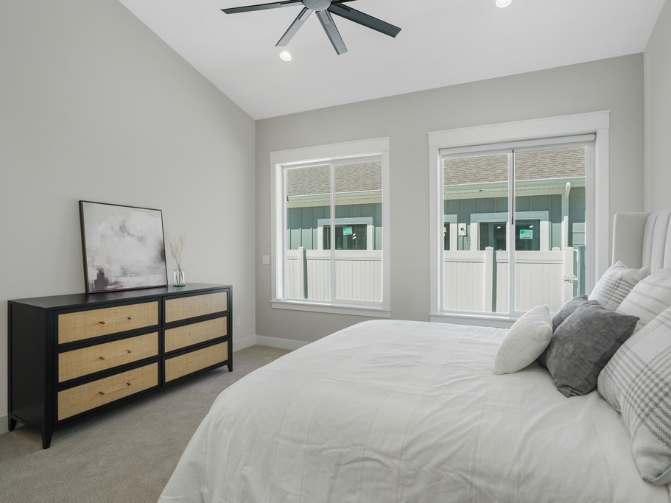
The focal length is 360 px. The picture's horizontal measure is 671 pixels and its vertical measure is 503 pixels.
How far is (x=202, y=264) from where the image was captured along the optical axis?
152 inches

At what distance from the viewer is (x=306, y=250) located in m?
4.45

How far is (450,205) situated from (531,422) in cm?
281

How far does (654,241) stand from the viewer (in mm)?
2061

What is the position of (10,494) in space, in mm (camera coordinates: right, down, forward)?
(-1533, 1150, 1761)

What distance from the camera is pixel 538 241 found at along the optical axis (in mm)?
3256

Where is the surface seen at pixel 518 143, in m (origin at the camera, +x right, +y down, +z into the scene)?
(1.71, -1.01, 3.27)

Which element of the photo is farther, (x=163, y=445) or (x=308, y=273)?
(x=308, y=273)

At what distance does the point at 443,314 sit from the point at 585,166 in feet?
6.05

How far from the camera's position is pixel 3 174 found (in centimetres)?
239

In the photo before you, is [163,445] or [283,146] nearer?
[163,445]

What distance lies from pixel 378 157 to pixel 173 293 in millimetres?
2459

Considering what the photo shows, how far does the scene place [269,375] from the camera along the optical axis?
146 centimetres

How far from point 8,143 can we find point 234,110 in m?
2.30

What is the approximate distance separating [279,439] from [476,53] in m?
3.29

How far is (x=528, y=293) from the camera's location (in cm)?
330

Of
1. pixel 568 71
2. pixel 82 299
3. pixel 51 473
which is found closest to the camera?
pixel 51 473

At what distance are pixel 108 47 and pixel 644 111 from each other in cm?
438

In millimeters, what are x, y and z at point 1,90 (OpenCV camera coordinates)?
(-2127, -1024, 2376)

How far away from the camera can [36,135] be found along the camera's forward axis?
8.37ft

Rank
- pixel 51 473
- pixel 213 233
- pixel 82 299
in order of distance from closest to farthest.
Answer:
1. pixel 51 473
2. pixel 82 299
3. pixel 213 233

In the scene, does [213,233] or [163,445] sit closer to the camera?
[163,445]

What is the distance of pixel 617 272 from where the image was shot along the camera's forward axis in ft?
5.85
